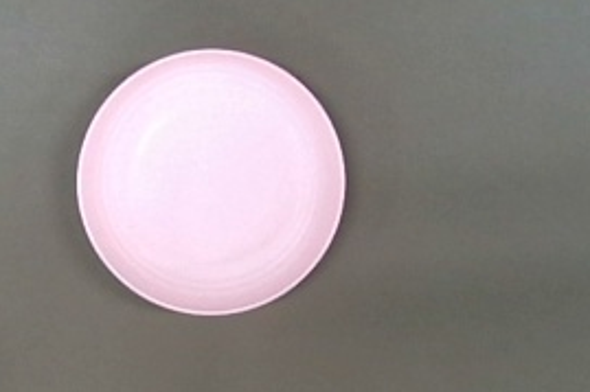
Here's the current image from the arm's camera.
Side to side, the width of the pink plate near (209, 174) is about 7.8 inches.
